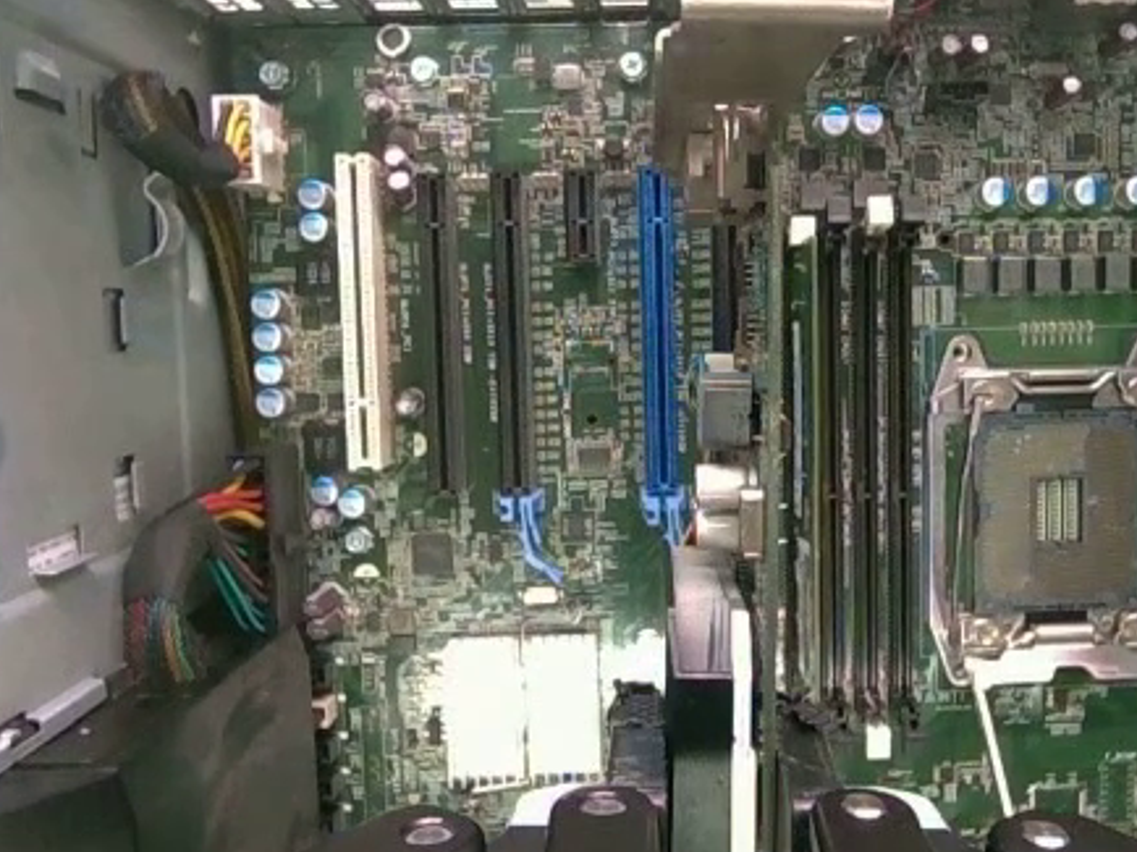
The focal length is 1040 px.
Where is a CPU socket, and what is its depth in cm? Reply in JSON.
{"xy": [1062, 530], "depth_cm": 30.2}
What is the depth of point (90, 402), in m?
0.221
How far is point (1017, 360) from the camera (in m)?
0.299
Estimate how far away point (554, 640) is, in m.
0.299
